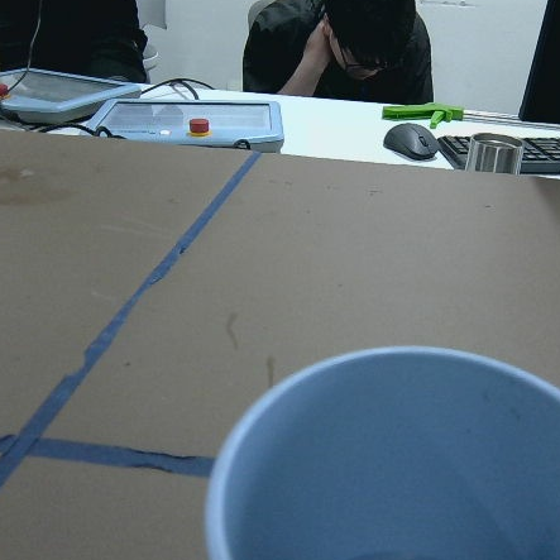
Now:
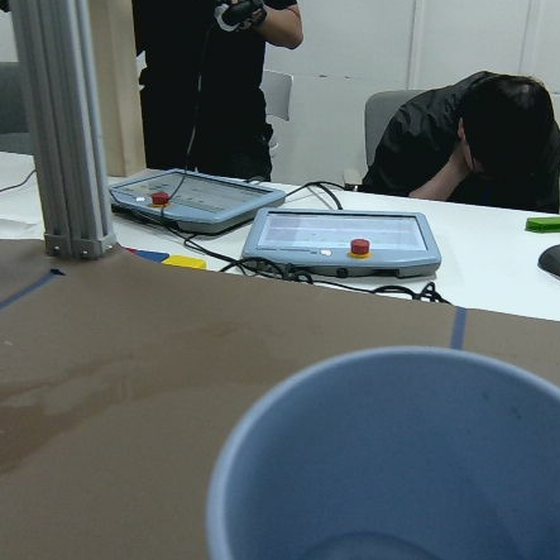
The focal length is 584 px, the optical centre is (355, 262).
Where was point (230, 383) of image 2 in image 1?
out of view
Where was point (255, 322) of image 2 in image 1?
[42, 165]
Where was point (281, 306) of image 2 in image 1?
[74, 153]
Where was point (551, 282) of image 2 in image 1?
[391, 157]
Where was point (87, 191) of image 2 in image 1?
out of view
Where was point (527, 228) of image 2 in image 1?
[384, 116]
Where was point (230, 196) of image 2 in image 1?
[79, 90]
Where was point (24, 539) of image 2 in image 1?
out of view
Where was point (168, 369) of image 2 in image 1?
out of view
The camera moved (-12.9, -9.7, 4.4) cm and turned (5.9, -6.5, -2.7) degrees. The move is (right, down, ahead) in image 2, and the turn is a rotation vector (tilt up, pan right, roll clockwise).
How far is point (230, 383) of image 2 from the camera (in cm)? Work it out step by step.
In image 1: out of view, so can't triangulate
Depth by eye ~ 43.2 cm
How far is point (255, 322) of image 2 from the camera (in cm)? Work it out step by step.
In image 1: (42, 165)
Lens distortion: small
Corrected for the turn = (42, 165) rotated by (-5.9, 6.5, 2.7) degrees = (129, 217)
Parallax in x = 129 - 255 = -126 px
Pixels from centre = 129 - 355 = -226 px
Depth = (focal length * move right - pixels from centre * move ahead) / parallax = (584 * (-12.9) - (-226) * 4.4) / (-126) = (-7533.6 - (-994.4)) / (-126) = -6539.2 / (-126) = 51.9 cm
